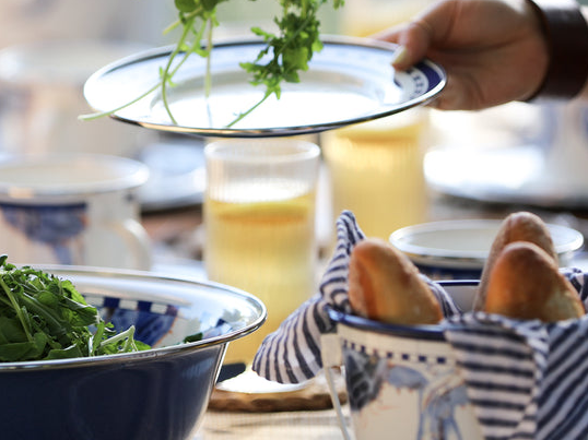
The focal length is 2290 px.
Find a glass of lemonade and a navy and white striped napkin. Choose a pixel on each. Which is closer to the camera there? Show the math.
Glass of lemonade: at (261, 227), depth ~ 136.6 cm
Navy and white striped napkin: at (509, 365), depth ~ 97.2 cm
Depths: 97.2 < 136.6
Closer: navy and white striped napkin
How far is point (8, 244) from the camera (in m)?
1.395
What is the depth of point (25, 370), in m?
1.045
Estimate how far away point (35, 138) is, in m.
1.684
